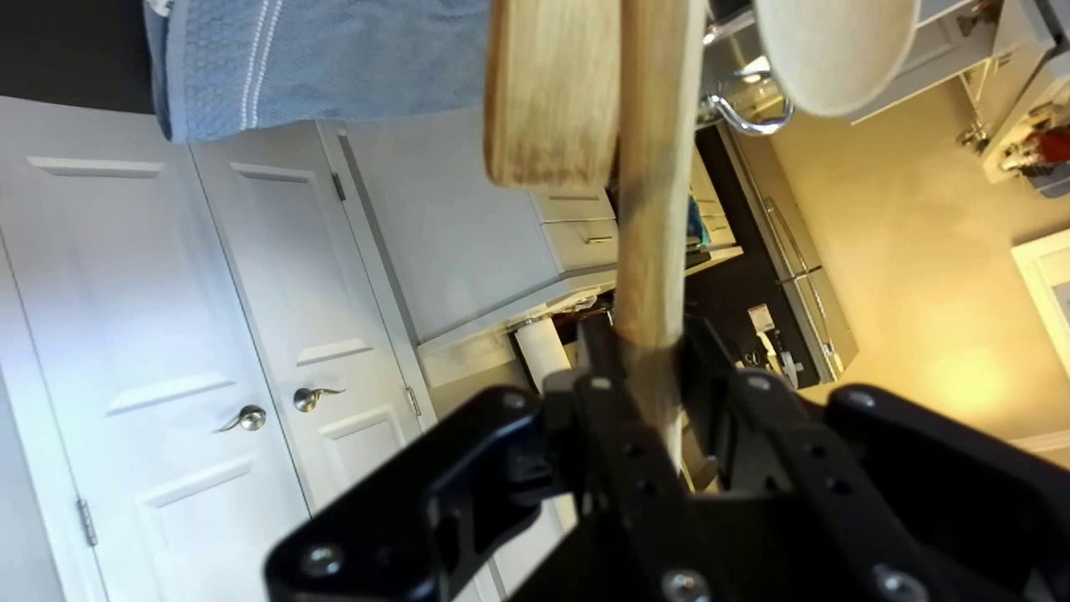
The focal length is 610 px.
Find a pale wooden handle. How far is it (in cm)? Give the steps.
Location: (663, 181)
Endpoints: (620, 230), (686, 232)
Size in the image = √((686 - 620)² + (232 - 230)²) = 66 px
True size ≈ 1.6 cm
Distance from the camera = focal length · true size / size in the image = 610 · 1.6 / 66 = 14.8 cm
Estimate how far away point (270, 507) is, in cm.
159.5
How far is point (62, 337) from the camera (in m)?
1.370
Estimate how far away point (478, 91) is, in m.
0.641
